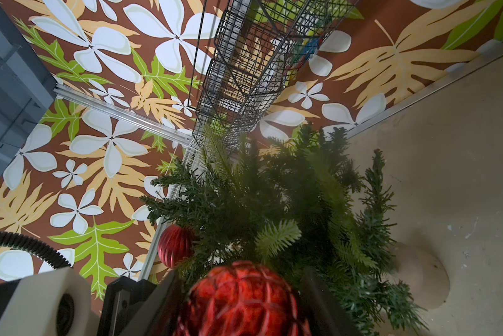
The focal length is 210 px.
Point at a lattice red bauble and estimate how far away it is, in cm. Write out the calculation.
Pixel: (240, 313)
Edges: (182, 305), (298, 305)
Span in the image = 298 - 182 = 116 px
Actual span ≈ 4.0 cm
Depth = focal length · actual span / span in the image = 210 · 4.0 / 116 = 7.2 cm
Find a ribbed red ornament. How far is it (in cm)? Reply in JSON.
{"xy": [175, 248], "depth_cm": 27.3}
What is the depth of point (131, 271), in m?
0.732
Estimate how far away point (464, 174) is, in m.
0.309
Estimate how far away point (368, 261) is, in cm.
16.5
